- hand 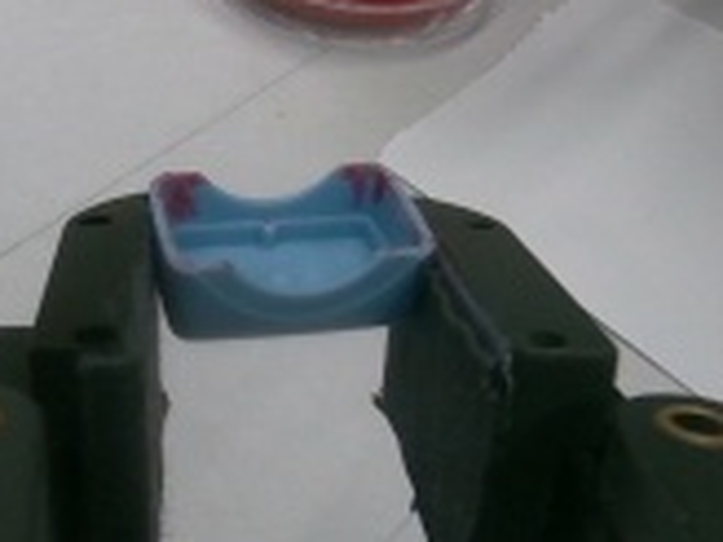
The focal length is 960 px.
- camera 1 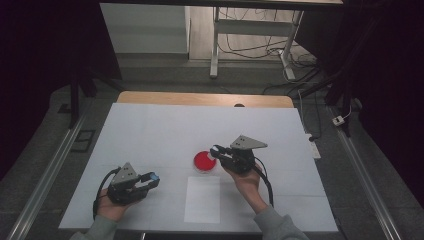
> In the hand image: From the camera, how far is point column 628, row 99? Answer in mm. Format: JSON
{"value_mm": 247}
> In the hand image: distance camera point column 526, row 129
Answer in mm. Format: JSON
{"value_mm": 233}
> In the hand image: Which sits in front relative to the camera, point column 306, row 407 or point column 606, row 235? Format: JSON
{"value": "point column 306, row 407"}
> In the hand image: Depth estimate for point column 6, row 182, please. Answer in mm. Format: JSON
{"value_mm": 192}
